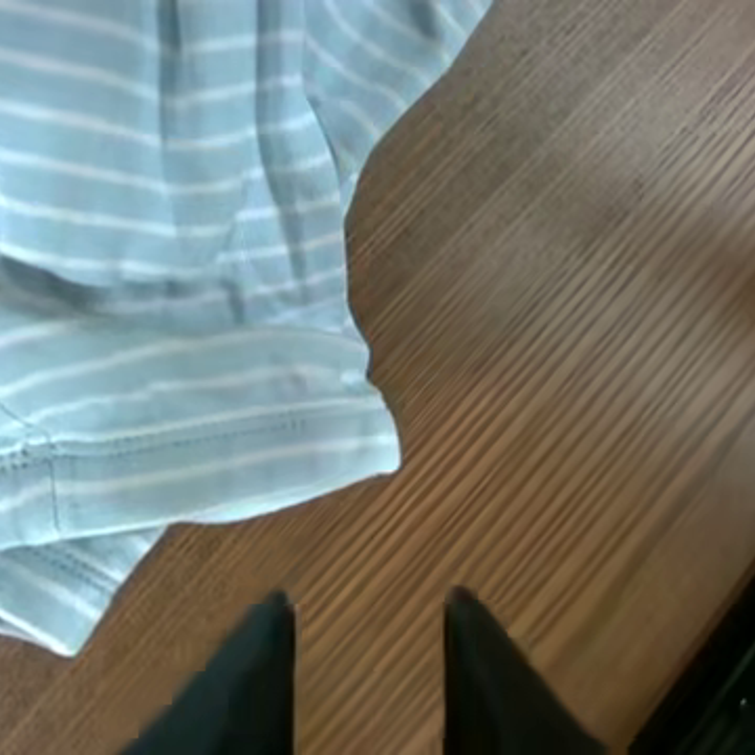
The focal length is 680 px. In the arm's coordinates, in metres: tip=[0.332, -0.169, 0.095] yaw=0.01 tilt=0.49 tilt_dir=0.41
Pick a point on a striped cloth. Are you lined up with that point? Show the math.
Striped cloth: at (133, 391)
Spot straight below the gripper: (231, 447)
Error right in the picture: about -0.020 m
Error up in the picture: about 0.015 m
Picture right, in the arm's axes = (cos(yaw), sin(yaw)) = (cos(0.01), sin(0.01)) = (1.000, 0.010)
Picture up, in the arm's axes = (-sin(yaw), cos(yaw)) = (-0.010, 1.000)
Move = error right * picture right + error up * picture up = -0.020 * (1.000, 0.010) + 0.015 * (-0.010, 1.000) = (-0.020, 0.015) m
New position = tip + move = (0.332, -0.169) + (-0.020, 0.015) = (0.312, -0.154) m
Length of the move = sqrt((-0.020)^2 + 0.015^2) = 0.025 m
Lined up (within 0.02 m)? 0.025 >= 0.02, so no
